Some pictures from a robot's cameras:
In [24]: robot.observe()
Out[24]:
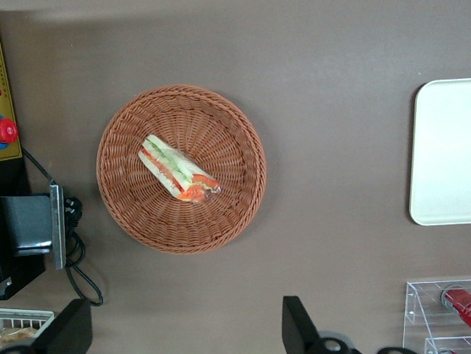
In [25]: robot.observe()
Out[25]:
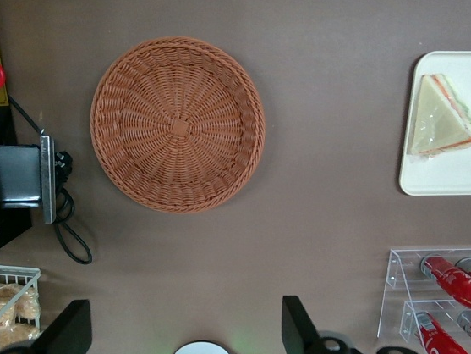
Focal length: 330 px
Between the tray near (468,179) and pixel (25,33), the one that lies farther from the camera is the tray near (468,179).
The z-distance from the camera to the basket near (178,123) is 0.590 meters.
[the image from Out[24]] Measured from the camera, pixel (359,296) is 0.659 meters away.
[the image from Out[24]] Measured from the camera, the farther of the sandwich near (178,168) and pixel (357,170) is pixel (357,170).
